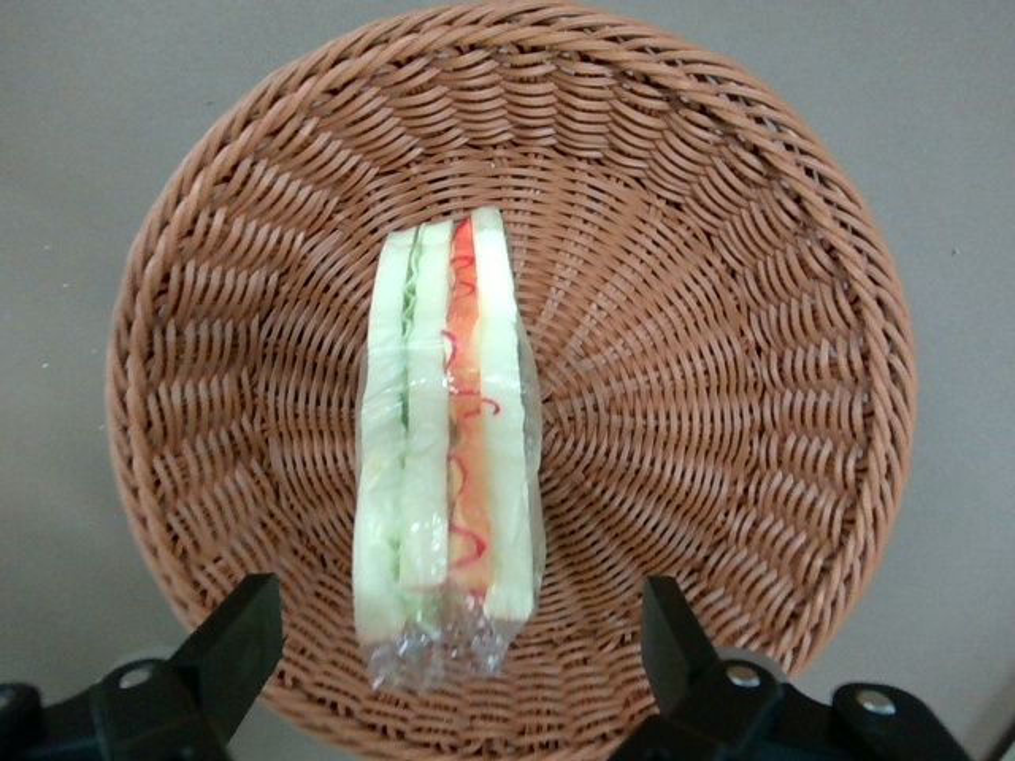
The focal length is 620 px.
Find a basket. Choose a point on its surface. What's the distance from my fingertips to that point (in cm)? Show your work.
Where the fingertips would meet: at (466, 585), depth ≈ 16.3 cm
Basket: at (709, 297), depth ≈ 25.3 cm
Ahead = object depth - fingertip depth = 25.3 - 16.3 = 9.0 cm
Right of the fingertips ≈ 9.4 cm
Down from the fingertips ≈ -9.0 cm
Distance = sqrt(ahead^2 + right^2 + down^2) = sqrt(9.0^2 + 9.4^2 + (-9.0)^2) = 15.8 cm
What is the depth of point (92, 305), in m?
0.271
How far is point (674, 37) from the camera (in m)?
0.196
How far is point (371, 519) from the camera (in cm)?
16.3
